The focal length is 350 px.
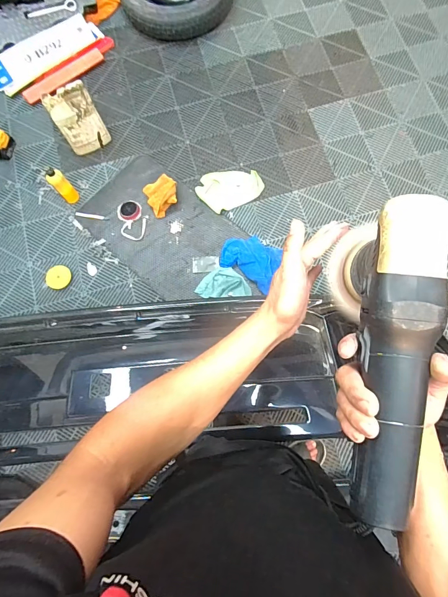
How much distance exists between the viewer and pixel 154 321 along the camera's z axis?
0.95 metres

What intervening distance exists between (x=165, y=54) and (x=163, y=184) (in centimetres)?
77.3

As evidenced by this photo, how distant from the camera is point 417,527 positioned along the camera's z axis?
1.075 feet

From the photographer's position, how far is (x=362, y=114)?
1573 mm

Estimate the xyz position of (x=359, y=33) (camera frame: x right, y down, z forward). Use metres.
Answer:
(0.670, -1.306, 1.685)

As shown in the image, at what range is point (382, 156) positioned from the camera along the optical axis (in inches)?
59.77

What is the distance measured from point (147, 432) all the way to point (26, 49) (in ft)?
6.30

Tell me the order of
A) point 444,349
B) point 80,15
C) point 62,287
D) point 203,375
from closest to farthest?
point 203,375, point 444,349, point 62,287, point 80,15

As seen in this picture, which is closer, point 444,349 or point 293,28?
point 444,349

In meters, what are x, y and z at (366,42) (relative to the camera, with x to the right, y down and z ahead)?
(0.699, -1.252, 1.673)

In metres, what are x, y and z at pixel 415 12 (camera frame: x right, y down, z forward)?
(0.975, -1.452, 1.725)

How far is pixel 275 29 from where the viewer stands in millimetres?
1714

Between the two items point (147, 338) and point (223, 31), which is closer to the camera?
point (147, 338)

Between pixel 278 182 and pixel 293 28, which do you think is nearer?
pixel 278 182

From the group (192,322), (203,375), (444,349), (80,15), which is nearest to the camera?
(203,375)

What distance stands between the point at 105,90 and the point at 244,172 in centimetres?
76.9

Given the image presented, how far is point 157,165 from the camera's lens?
5.098ft

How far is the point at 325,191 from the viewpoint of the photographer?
150.7 centimetres

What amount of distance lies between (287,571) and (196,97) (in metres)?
1.82

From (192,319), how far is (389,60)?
1.67 metres

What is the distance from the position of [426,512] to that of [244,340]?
24.2cm

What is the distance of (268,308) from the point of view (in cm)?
38.3

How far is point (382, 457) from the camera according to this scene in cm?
30.4
